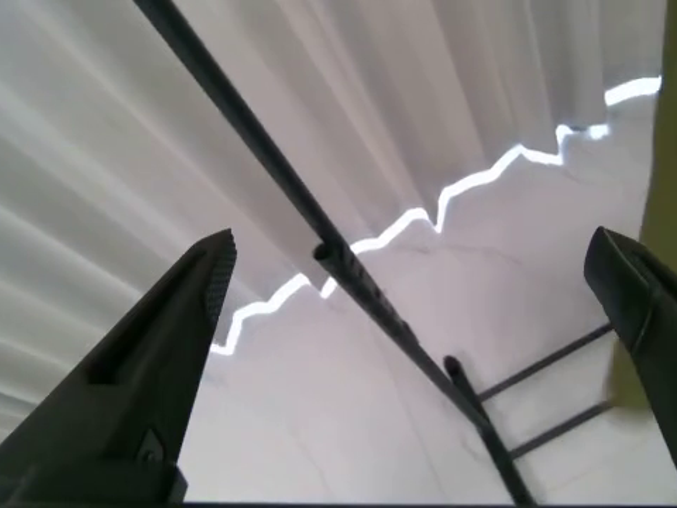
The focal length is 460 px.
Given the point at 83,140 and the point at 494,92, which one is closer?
the point at 83,140

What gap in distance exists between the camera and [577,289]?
108.8cm

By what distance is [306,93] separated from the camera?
3.695 ft

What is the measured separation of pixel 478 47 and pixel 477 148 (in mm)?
307

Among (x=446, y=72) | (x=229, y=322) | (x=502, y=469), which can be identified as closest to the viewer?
(x=502, y=469)

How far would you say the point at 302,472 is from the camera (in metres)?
1.155

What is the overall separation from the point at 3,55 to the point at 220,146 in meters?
0.430

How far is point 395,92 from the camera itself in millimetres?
1181

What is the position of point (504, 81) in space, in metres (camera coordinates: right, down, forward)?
(0.458, -0.477, 1.231)

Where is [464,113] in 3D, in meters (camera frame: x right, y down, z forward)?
(0.357, -0.395, 1.267)

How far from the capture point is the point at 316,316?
1425 millimetres

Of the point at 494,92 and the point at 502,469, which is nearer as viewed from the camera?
the point at 502,469

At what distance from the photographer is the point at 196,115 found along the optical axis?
106.4 cm

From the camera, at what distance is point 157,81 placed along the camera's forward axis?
0.992 metres

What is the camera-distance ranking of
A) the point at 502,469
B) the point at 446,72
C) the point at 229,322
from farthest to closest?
the point at 229,322, the point at 446,72, the point at 502,469

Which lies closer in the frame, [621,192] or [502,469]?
[502,469]

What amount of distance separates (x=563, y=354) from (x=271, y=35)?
3.186 ft

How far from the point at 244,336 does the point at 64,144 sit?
29.99 inches

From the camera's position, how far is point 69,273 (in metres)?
1.202

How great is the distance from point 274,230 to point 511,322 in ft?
2.272

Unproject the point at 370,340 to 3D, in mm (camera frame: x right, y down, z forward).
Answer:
(92, 244, 1285)

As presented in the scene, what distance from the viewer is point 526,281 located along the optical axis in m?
1.164

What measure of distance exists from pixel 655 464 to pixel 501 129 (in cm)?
93.7
